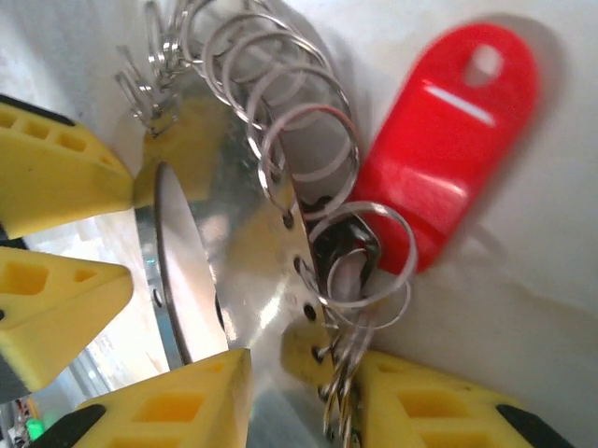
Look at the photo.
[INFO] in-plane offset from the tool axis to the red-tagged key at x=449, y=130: right: 2.5cm; up: 6.0cm
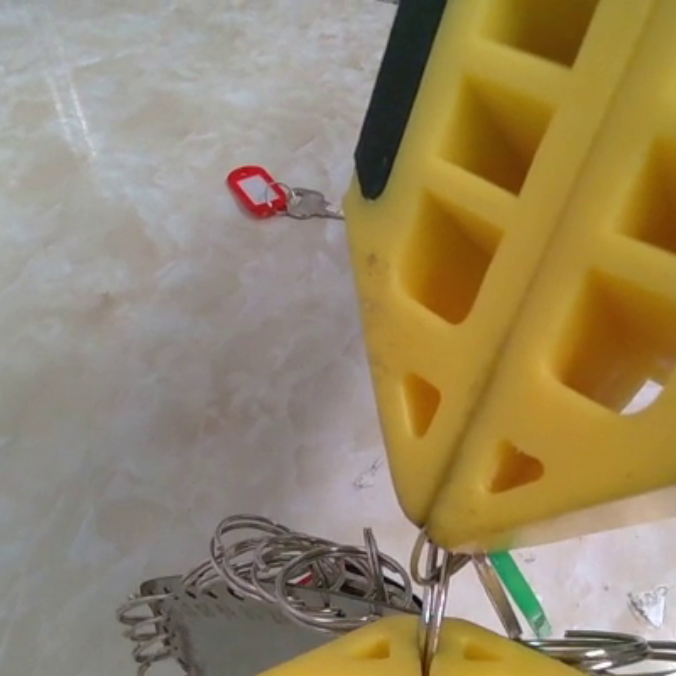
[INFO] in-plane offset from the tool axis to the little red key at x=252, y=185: left: 9.6cm; up: 2.3cm
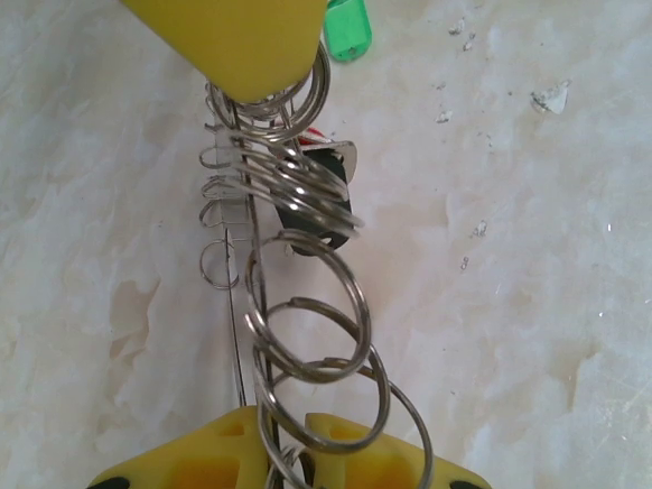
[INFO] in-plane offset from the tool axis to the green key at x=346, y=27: right: 2.8cm; up: 8.6cm
